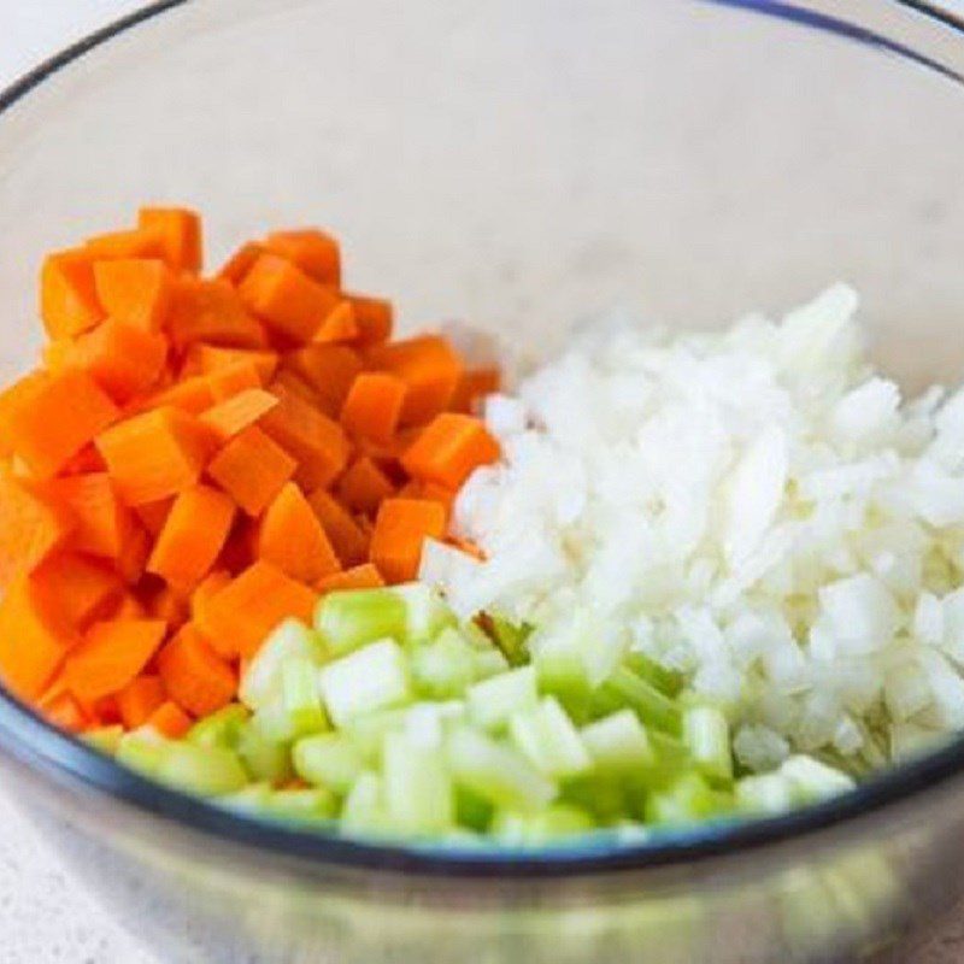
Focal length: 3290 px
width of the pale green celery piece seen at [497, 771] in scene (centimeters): 0.7
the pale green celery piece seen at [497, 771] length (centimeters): 1.4
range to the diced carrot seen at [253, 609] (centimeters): 42.5
